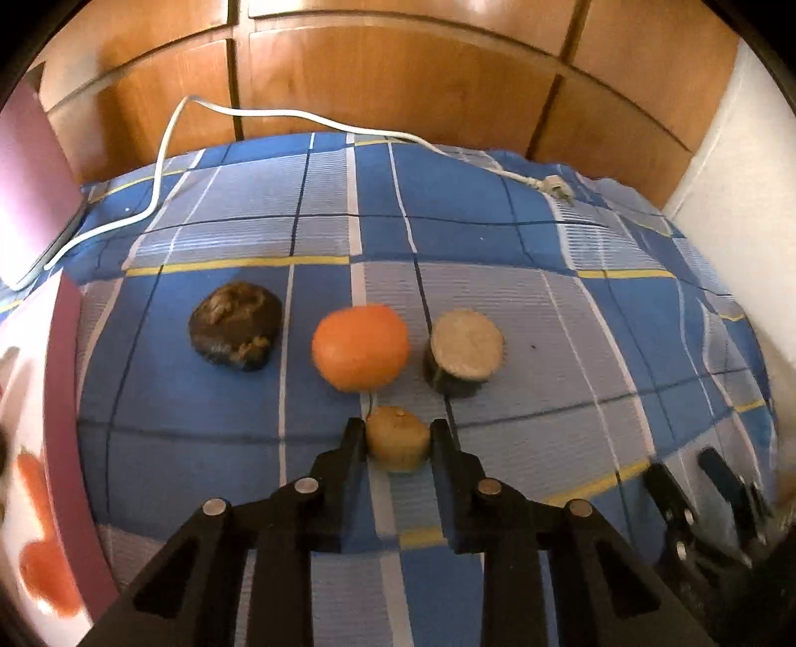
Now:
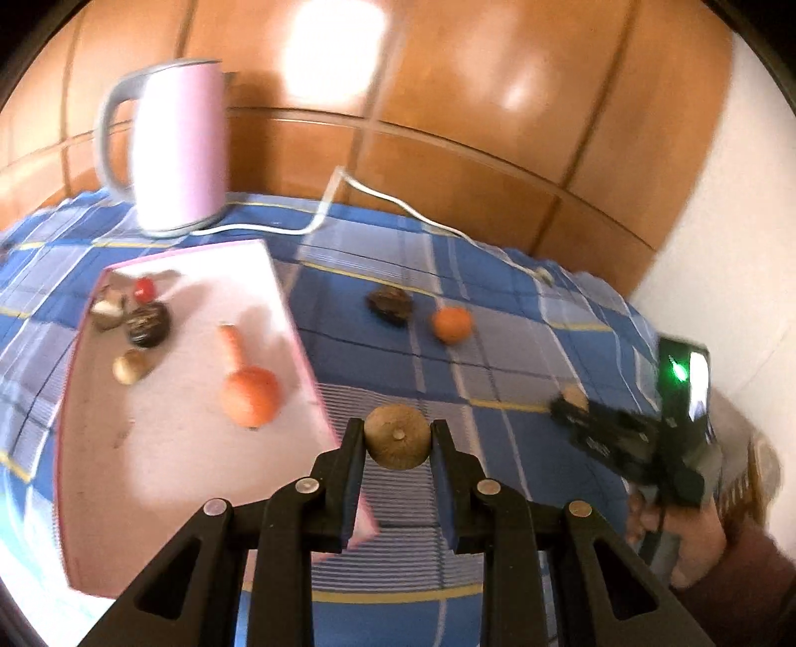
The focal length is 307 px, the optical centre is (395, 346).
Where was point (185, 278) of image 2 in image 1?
[22, 352]
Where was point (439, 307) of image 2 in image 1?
[354, 290]
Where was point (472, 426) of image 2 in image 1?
[400, 599]
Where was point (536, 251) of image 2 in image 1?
[539, 152]
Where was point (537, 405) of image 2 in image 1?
[559, 494]
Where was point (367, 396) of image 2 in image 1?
hidden
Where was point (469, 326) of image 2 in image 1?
[396, 353]
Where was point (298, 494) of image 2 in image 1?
on the gripper
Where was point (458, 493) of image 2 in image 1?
on the gripper
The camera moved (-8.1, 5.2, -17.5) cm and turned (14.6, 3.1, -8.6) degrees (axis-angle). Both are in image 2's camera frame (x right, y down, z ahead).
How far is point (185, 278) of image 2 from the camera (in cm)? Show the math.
In image 1: (22, 352)
Lens distortion: too large to triangulate
Depth: about 25.4 cm
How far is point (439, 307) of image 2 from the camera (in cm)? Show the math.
In image 1: (354, 290)
Lens distortion: small
Corrected for the turn = (354, 290) rotated by (-14.6, -3.1, 8.6) degrees = (341, 362)
Disparity in x = 341 - 439 = -98 px
Pixels from centre = 341 - 395 = -54 px
Depth = (focal length * move right - pixels from centre * move ahead) / disparity = (307 * (-8.1) - (-54) * (-17.5)) / (-98) = (-2486.7 - 945) / (-98) = -3431.7 / (-98) = 35.0 cm
